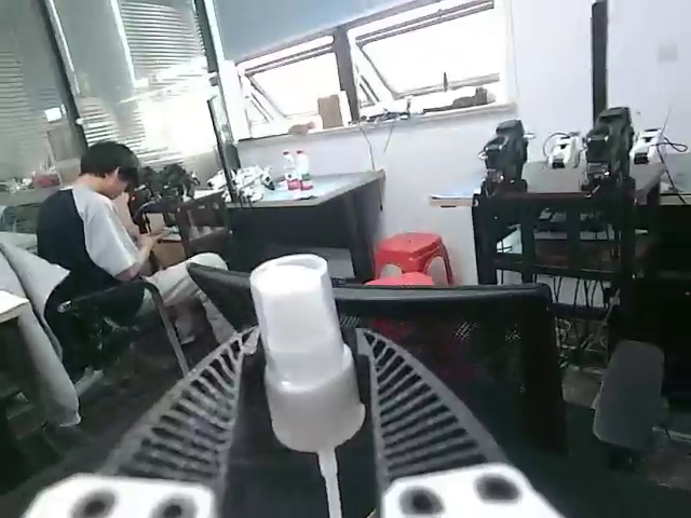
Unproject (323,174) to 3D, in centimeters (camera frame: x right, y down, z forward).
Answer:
(-8.7, -45.2, 277.0)

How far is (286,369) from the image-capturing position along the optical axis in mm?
117

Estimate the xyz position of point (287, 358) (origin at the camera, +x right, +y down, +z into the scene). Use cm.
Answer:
(-1.2, 2.5, 11.7)

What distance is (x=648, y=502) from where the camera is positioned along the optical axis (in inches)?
16.39

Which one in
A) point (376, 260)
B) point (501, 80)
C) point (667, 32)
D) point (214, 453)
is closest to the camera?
point (214, 453)

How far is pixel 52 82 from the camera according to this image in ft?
8.660

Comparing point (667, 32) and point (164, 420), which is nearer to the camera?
point (164, 420)

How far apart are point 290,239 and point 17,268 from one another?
1.293 m

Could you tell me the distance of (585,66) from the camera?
1.853m

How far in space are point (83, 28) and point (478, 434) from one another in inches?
127.79

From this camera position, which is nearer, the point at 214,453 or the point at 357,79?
the point at 214,453

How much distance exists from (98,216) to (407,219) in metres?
1.473

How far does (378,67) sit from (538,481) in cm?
226.6

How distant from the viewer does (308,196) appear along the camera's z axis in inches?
88.01

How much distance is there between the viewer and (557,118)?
6.446ft

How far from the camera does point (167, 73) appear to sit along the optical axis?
9.872ft

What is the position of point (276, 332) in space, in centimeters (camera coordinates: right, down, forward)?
(-1.5, 1.9, 11.6)

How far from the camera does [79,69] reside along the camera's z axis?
2714 millimetres

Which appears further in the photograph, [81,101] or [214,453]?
[81,101]

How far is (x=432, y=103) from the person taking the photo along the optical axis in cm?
230.9

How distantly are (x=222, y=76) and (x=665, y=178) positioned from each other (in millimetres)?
2447

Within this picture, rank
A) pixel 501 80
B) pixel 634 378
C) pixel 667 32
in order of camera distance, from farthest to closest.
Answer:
pixel 501 80 > pixel 667 32 > pixel 634 378

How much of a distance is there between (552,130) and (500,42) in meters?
0.429
